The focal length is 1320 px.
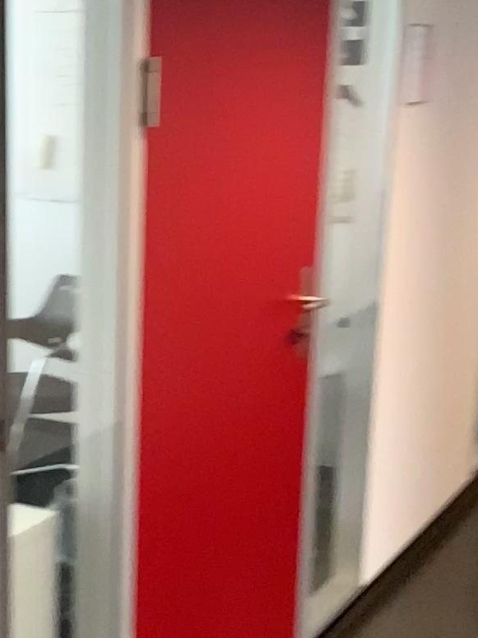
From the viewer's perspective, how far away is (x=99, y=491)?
2.43 meters

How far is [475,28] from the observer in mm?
4630

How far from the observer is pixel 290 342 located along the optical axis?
3299 mm

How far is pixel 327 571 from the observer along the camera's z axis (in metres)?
3.65

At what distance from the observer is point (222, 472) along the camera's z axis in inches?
115

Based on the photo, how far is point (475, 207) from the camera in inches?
184

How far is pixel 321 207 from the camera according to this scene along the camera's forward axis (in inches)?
141

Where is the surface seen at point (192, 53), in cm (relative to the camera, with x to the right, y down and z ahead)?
(-9, -50, 253)

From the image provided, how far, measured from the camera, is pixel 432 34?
4006 mm

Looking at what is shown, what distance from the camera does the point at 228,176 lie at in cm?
269

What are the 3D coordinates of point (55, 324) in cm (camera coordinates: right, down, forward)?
(-29, 1, 207)

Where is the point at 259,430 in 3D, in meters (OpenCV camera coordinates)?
(0.05, 0.27, 3.26)
